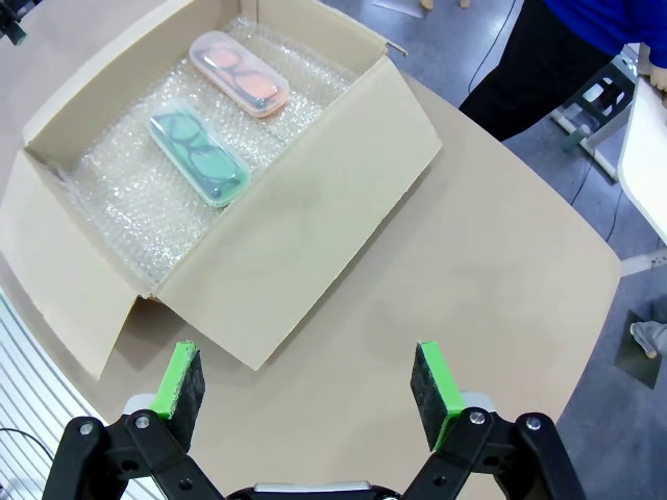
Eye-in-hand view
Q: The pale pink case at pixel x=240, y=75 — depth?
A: 42.8cm
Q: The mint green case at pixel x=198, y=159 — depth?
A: 39.4cm
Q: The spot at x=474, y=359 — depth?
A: 40.6cm
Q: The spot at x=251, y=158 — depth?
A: 42.4cm
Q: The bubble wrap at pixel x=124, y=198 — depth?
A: 39.9cm
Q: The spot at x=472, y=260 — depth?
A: 43.5cm
